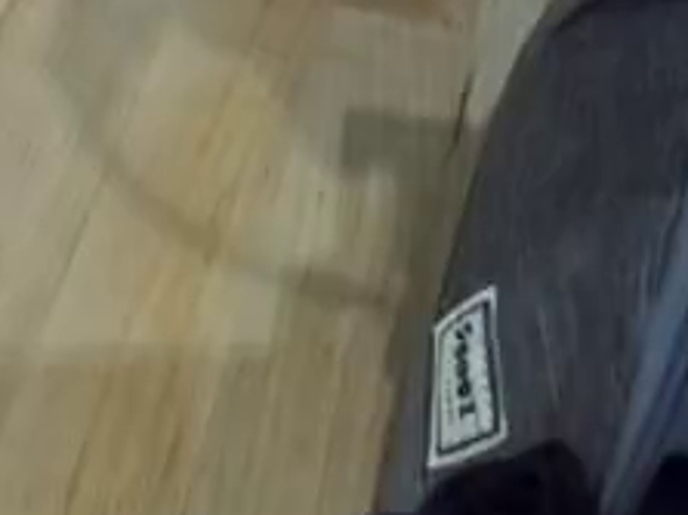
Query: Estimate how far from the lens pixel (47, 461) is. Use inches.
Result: 10.0 in.
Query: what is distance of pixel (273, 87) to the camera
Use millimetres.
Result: 336 mm.
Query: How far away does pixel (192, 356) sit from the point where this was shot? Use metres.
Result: 0.276 m.
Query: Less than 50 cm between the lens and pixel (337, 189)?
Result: Yep.
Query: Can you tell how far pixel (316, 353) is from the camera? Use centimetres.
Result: 28.3 cm.
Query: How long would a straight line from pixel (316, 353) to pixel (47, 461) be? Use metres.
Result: 0.071 m.
